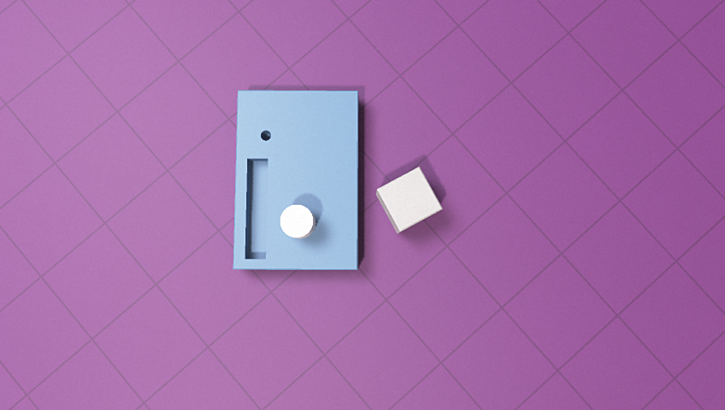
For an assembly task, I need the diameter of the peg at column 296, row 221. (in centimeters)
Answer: 1.6 centimeters
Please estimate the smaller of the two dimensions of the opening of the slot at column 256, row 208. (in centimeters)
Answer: 1.1 centimeters
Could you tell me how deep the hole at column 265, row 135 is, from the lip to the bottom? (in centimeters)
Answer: 0.8 centimeters
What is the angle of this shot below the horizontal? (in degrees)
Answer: 84°
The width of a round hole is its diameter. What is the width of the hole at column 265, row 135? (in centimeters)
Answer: 0.6 centimeters
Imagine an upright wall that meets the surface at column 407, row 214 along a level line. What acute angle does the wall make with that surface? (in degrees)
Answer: 90°
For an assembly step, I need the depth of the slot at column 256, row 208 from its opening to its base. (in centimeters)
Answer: 0.8 centimeters
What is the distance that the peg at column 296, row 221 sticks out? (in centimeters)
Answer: 1.6 centimeters
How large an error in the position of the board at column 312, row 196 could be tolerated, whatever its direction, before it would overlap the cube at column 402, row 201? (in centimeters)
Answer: 1.0 centimeters
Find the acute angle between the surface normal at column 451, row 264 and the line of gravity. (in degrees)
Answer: 0°
